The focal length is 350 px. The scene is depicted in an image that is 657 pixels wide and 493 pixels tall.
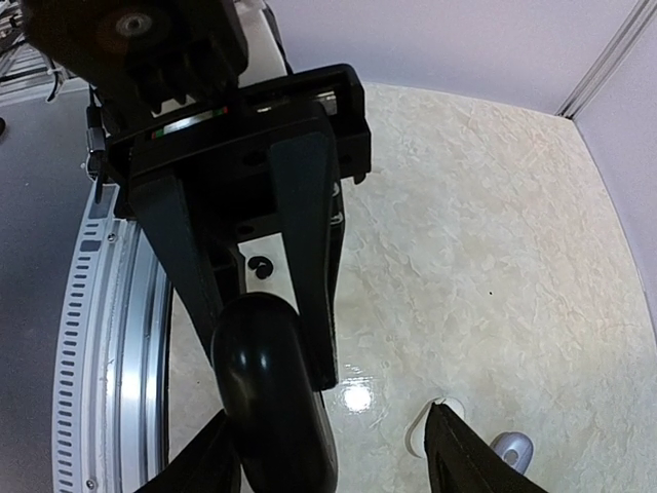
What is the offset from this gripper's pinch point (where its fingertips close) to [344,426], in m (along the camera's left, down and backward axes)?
(-0.013, 0.122, -0.214)

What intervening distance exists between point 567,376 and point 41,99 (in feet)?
3.028

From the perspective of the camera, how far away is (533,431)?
31.9 centimetres

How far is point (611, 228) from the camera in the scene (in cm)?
47.0

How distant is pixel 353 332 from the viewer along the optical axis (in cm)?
35.0

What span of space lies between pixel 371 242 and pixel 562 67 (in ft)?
1.817

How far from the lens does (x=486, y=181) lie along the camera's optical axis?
46.3 cm

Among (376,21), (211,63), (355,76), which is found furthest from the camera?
(376,21)

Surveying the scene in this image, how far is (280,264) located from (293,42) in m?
0.370

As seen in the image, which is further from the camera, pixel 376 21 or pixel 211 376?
pixel 376 21

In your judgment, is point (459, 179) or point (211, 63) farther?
point (459, 179)

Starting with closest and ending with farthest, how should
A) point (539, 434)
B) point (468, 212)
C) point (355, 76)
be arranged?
1. point (355, 76)
2. point (539, 434)
3. point (468, 212)

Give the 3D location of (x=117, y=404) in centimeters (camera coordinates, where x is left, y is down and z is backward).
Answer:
(21.3, 16.0, -28.2)

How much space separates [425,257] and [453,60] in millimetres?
386

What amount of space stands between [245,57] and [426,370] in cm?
34.2

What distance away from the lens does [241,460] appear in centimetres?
8.2

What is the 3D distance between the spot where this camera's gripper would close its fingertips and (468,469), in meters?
0.044

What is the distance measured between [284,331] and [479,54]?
0.631 metres

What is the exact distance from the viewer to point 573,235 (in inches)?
17.59

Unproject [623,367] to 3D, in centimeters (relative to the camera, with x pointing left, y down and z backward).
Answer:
(-42.9, 17.8, -36.4)

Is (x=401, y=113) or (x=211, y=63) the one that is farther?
(x=401, y=113)

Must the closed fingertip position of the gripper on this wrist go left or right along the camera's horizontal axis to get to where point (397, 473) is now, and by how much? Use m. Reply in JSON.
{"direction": "right", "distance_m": 0.066}

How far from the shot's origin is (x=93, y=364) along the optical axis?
0.964 feet

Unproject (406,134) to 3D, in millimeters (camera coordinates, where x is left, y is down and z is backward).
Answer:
(-109, -160, -480)

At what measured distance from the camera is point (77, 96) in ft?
1.465

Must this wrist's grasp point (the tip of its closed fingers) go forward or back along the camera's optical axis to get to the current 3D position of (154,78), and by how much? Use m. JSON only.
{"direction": "back", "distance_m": 0.028}

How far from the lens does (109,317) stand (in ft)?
1.042
